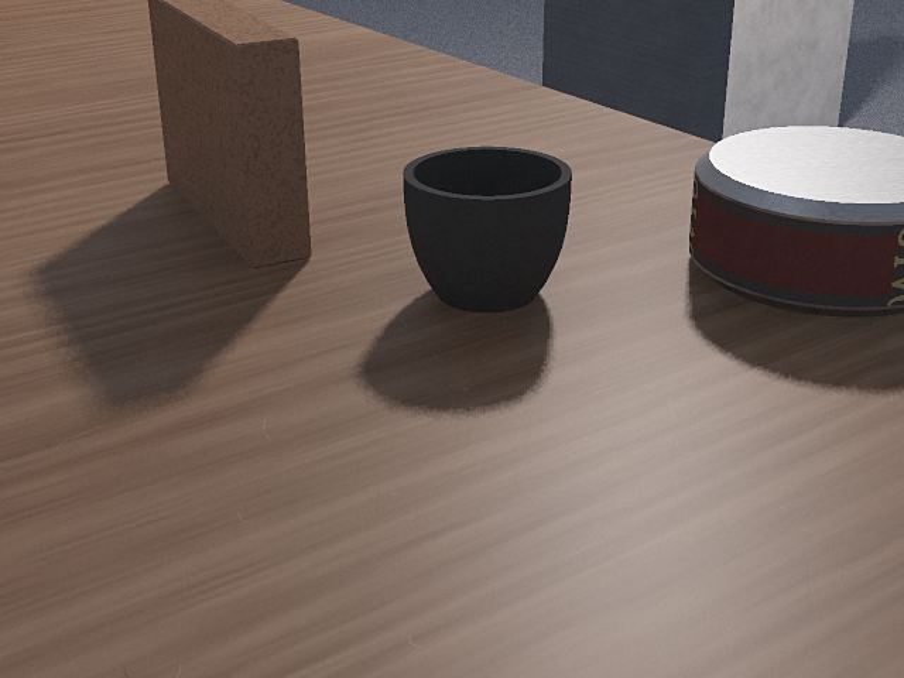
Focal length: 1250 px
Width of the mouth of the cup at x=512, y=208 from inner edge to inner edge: 44mm
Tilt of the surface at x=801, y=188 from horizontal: 0°
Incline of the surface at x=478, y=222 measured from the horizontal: 88°
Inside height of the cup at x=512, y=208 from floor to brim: 37mm
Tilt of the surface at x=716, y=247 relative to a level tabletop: 90°
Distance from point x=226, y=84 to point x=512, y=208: 103mm
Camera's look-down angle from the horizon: 26°
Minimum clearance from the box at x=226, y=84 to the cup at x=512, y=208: 39mm
